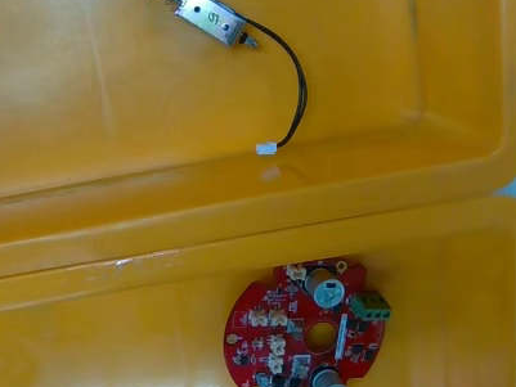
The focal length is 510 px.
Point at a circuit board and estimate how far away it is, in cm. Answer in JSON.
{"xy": [272, 340], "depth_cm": 27.1}
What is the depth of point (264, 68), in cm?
24.5
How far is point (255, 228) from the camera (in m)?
0.20
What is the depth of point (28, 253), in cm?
20.5
